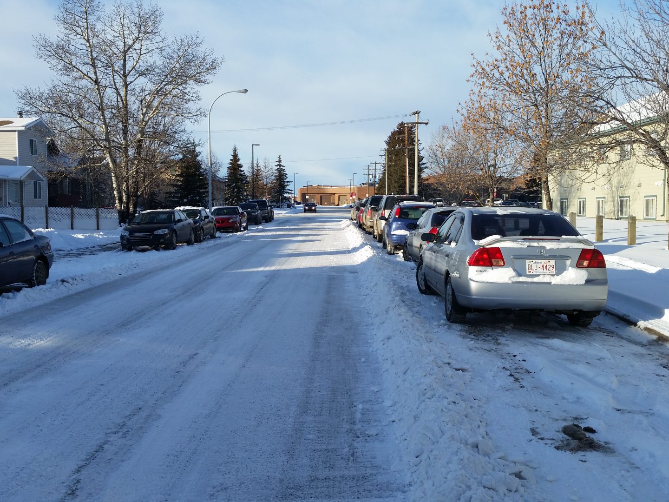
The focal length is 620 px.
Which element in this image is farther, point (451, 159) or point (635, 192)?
point (451, 159)

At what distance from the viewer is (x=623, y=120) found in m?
16.4

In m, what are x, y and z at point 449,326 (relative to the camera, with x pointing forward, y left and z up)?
(8.58, -1.55, -1.03)

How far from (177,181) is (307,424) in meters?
59.3

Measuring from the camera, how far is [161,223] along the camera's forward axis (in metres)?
21.7

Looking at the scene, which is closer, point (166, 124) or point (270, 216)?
point (166, 124)

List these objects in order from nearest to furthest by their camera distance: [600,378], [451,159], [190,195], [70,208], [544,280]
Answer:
[600,378], [544,280], [70,208], [451,159], [190,195]

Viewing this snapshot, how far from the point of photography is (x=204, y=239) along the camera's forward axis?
86.5 ft

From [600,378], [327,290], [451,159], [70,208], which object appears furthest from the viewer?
[451,159]

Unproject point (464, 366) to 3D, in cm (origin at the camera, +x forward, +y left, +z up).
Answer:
(646, -132, -117)

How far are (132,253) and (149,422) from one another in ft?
53.4

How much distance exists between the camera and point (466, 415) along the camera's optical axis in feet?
15.8

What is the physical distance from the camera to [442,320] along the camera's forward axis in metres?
9.04

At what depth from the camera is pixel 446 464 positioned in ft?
12.9

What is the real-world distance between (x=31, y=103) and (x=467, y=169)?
25.9 meters

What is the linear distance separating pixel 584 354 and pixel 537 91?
1742 cm

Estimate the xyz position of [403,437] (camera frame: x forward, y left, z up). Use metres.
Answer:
(4.59, -0.50, -1.36)

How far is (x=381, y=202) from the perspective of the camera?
1014 inches

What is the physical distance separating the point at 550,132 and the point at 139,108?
24.5m

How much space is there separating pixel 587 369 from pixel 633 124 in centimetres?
1202

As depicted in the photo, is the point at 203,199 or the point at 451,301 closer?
the point at 451,301

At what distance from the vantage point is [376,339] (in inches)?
306

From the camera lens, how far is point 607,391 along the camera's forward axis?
571 cm
